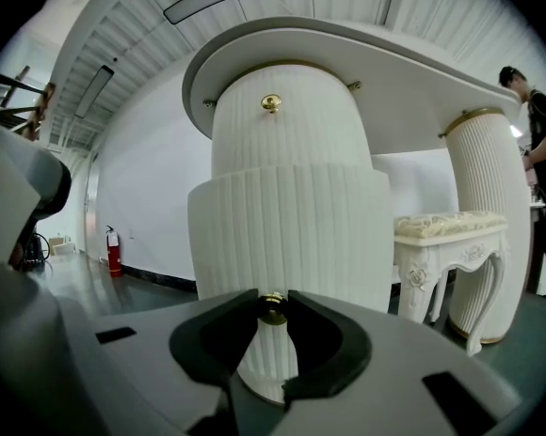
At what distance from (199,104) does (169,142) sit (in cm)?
93.4

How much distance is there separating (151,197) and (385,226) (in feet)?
4.45

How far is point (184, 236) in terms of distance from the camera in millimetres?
840

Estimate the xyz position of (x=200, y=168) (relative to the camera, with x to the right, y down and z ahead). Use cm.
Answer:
(-46.1, -31.5, 82.7)

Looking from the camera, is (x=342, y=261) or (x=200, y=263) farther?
(x=200, y=263)

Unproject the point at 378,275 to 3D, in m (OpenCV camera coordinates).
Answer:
(0.106, 0.057, 0.116)

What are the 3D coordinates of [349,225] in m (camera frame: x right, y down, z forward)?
(0.065, 0.006, 0.111)

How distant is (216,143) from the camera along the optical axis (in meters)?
0.23

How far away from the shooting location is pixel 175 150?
886 mm

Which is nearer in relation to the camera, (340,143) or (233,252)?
(233,252)

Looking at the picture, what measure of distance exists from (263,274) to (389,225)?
136 mm

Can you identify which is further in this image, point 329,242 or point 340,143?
point 340,143

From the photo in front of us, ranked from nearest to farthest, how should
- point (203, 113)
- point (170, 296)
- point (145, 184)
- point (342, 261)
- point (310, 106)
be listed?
point (342, 261) < point (310, 106) < point (203, 113) < point (170, 296) < point (145, 184)

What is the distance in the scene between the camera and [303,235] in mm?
111

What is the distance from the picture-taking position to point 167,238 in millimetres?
876

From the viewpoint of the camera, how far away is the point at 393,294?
0.54 metres

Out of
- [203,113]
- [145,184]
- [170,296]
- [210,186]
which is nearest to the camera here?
[210,186]

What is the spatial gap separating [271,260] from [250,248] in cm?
2.0

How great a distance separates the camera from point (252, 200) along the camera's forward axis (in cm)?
11.8

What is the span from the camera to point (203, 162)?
0.82m

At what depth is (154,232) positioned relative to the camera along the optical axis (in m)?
0.91

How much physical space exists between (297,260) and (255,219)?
0.05 m

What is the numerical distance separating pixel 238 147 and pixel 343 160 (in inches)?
5.76
